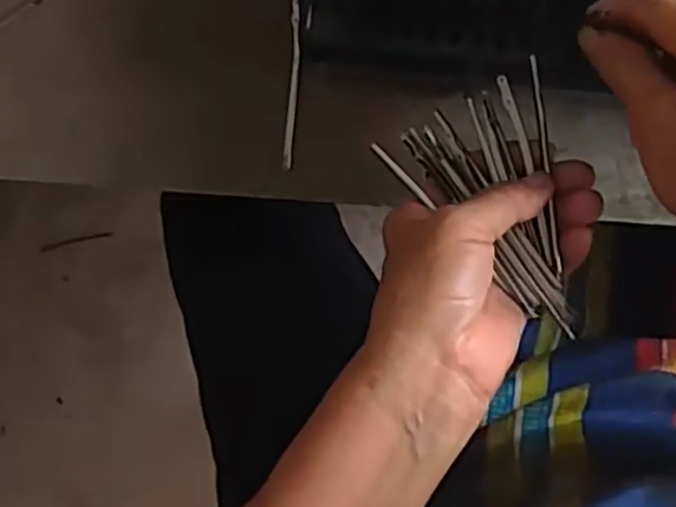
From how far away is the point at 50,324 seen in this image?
3.417 ft

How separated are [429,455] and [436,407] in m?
0.020

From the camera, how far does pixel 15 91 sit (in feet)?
1.605

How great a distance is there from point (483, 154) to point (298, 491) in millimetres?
177

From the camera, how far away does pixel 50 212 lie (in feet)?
3.337

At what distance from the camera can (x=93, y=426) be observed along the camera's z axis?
1051mm

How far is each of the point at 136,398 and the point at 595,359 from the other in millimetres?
744

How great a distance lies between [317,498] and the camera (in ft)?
1.028

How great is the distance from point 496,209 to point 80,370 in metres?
0.854

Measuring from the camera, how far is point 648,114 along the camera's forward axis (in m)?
0.294

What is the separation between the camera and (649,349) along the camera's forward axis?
463mm

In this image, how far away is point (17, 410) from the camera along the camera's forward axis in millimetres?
1054

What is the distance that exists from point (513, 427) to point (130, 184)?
282mm

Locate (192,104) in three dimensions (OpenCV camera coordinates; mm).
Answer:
(-93, -96, 480)

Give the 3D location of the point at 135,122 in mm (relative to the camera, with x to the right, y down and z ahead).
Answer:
(-131, -86, 487)

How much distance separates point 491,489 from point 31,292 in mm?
822

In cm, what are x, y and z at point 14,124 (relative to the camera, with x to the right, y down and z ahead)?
(-20.9, -8.4, 49.1)

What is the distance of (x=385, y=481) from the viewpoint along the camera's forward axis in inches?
12.30
